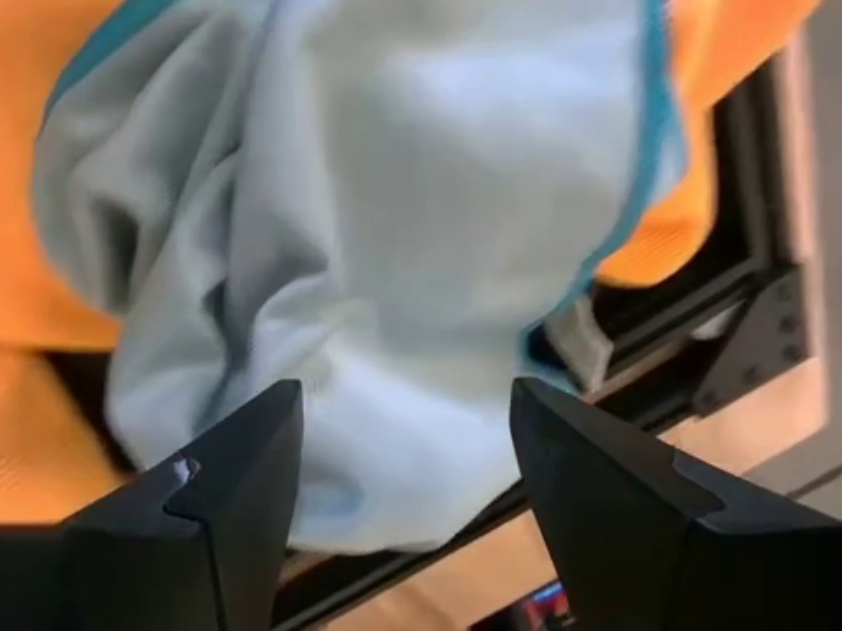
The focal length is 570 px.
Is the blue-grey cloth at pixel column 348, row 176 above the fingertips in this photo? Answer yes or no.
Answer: Yes
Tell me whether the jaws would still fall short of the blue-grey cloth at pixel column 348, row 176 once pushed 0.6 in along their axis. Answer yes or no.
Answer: Yes
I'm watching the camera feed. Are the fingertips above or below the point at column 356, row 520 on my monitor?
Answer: Above
